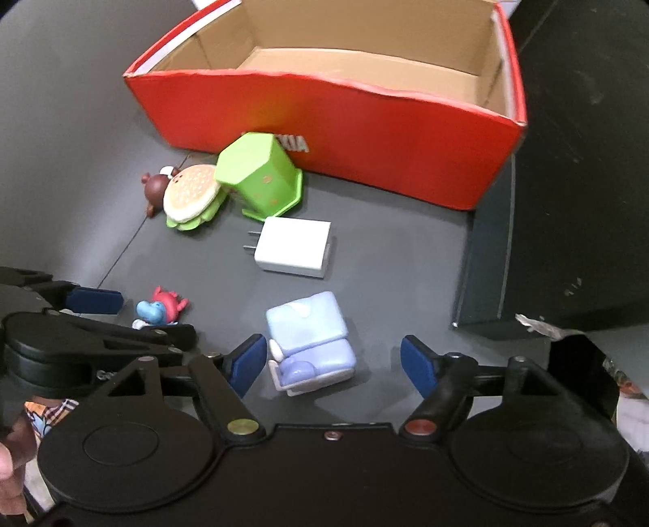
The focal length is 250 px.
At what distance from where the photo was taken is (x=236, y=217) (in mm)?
208

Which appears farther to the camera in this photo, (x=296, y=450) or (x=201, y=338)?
(x=201, y=338)

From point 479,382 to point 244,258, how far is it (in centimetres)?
18.1

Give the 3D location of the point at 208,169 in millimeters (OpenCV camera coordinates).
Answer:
(-112, -95, 193)

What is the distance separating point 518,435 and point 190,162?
33.0 centimetres

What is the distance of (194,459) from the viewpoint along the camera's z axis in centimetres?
4.0

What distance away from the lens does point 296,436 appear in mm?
54

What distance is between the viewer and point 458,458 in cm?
4.2

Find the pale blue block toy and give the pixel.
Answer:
(310, 339)

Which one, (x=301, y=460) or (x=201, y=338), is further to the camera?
(x=201, y=338)

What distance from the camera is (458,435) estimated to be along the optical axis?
49 mm

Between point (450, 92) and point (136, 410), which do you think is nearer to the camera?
point (136, 410)

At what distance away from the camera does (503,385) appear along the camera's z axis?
0.250ft

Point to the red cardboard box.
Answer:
[345,126]

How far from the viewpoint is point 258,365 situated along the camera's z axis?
0.125 meters

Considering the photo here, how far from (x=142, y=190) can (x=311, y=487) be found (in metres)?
0.326

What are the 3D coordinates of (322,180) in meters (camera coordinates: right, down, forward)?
(-0.010, -0.083, 0.212)

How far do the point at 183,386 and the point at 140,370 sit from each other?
0.73 inches

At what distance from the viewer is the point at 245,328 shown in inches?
7.14
